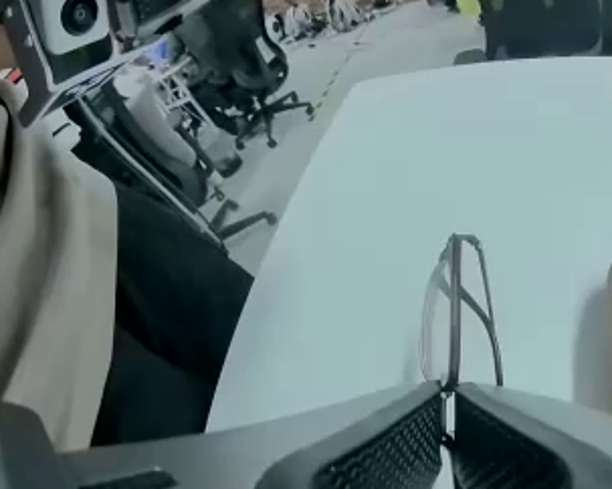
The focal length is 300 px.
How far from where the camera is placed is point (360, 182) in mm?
326

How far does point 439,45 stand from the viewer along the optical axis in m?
2.115

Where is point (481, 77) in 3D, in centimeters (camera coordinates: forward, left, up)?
(33.0, -21.5, 23.0)

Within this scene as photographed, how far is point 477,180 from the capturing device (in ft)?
0.808

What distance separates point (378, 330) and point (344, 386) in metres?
0.049

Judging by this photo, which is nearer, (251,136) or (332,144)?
(332,144)

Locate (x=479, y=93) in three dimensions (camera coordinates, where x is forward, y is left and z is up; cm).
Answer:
(31.4, -20.1, 19.4)

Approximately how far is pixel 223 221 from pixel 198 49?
1.078m

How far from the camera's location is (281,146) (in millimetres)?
2166

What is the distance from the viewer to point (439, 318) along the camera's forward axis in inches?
7.96

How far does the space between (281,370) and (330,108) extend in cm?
222.5

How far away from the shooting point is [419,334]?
0.673 feet

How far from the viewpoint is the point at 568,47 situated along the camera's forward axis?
599 mm

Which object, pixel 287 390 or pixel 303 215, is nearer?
pixel 287 390

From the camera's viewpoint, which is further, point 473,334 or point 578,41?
point 578,41

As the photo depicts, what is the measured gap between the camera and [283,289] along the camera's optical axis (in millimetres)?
300

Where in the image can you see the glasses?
(457, 289)

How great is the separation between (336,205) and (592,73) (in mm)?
369
